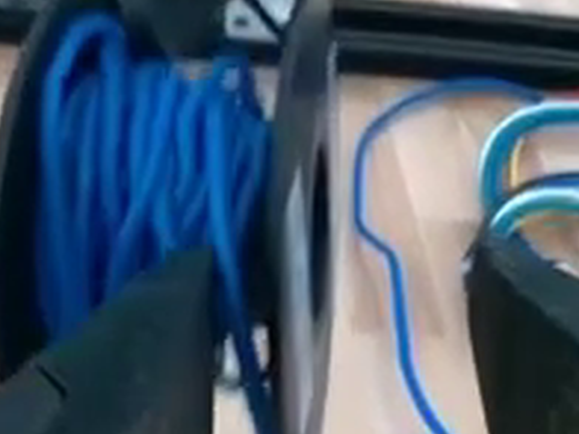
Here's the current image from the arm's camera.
Prompt: How far back from the lens is the point at (412, 202)? Reply in plain English.
Response: From the viewpoint of this photo, the point at (412, 202) is 0.512 metres away.

Prompt: is the point at (25, 264) closer than 0.2 metres to the camera
Response: Yep.

Prompt: how far away is the point at (119, 370) from the camera in this shot
Reply in plain English.
Response: The estimated depth of the point at (119, 370) from the camera is 0.073 metres.

Prompt: From where the camera sits, does the point at (22, 19) lie nearer than the point at (190, 110)?
Response: Nope.

Prompt: How far off is the point at (178, 237) from whoever took this picture? Reply in plain English.
Response: The point at (178, 237) appears at a camera distance of 0.120 metres.

